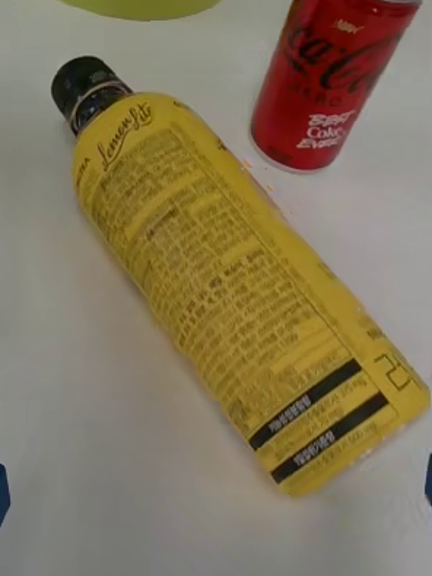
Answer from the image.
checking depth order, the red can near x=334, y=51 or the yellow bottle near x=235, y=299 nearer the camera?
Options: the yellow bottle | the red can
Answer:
the yellow bottle
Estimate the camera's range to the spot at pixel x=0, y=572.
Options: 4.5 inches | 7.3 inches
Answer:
7.3 inches
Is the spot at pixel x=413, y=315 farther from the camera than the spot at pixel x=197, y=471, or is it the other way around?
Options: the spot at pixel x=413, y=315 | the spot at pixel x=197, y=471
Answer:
the spot at pixel x=413, y=315
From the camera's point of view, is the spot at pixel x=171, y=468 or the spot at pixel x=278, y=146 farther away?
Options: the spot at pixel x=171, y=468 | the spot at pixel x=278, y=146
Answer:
the spot at pixel x=278, y=146
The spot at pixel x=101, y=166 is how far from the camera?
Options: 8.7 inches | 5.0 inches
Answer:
8.7 inches
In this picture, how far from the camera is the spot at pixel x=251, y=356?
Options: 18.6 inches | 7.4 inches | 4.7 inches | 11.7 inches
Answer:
7.4 inches
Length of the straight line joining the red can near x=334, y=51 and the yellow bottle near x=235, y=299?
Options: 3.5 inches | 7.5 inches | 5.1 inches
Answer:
5.1 inches
